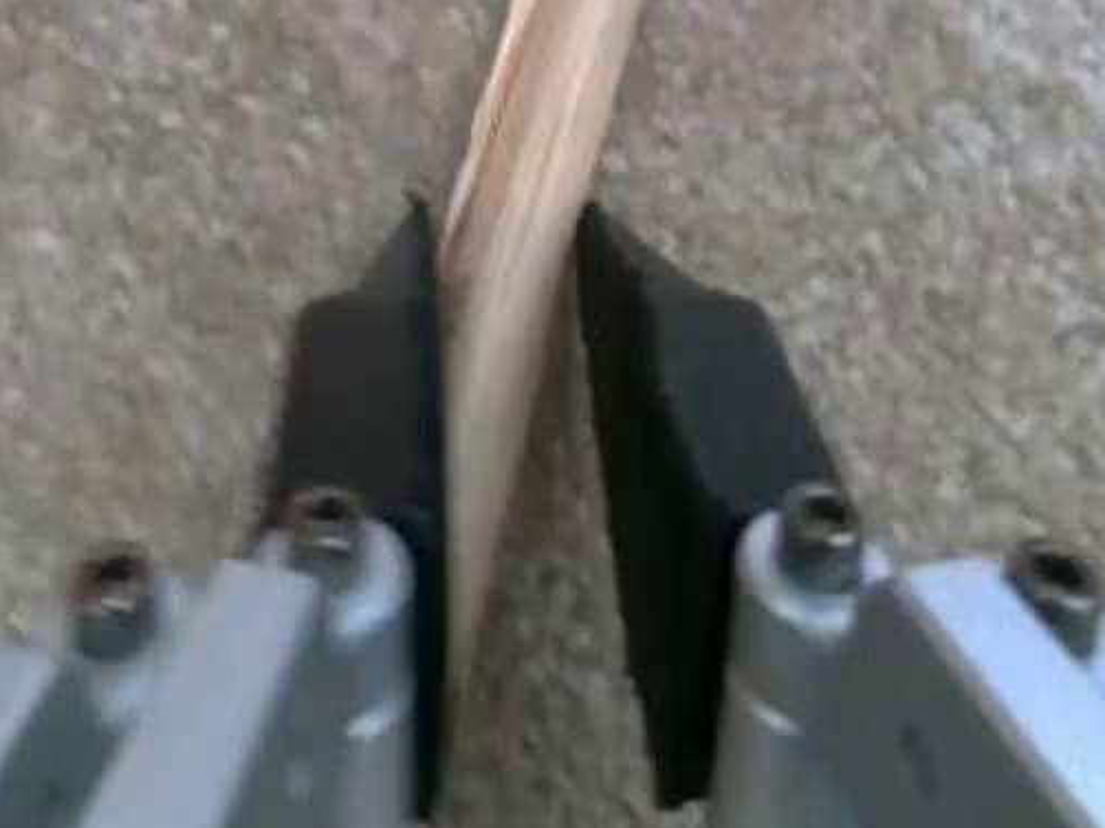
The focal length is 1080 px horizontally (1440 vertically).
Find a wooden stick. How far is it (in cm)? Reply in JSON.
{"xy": [524, 181], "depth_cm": 12.2}
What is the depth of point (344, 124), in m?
0.13
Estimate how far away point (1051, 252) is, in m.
0.13
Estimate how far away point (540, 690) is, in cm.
11.2
